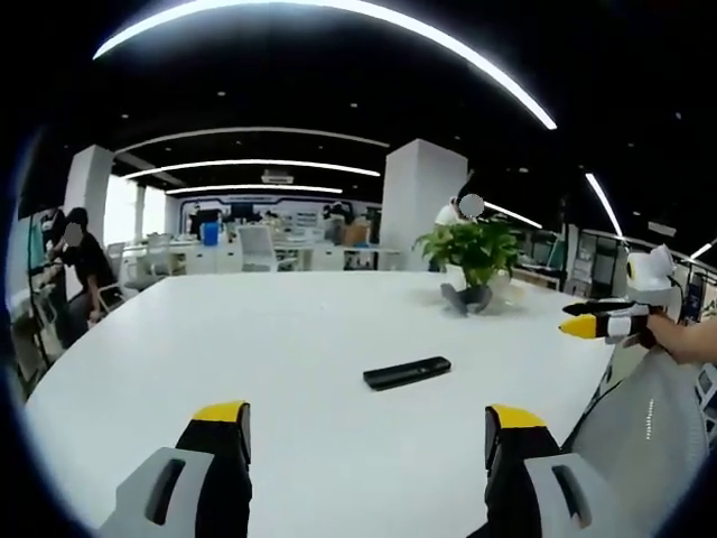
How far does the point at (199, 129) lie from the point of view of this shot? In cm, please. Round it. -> The camera is 226 cm from the point at (199, 129).
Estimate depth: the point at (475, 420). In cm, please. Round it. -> 25 cm or so.
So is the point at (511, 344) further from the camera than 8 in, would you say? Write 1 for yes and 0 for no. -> 1
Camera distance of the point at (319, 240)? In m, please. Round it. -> Estimated at 3.36 m.
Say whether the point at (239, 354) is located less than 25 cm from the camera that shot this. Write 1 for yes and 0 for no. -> 0
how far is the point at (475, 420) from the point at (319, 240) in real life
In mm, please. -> approx 3345 mm
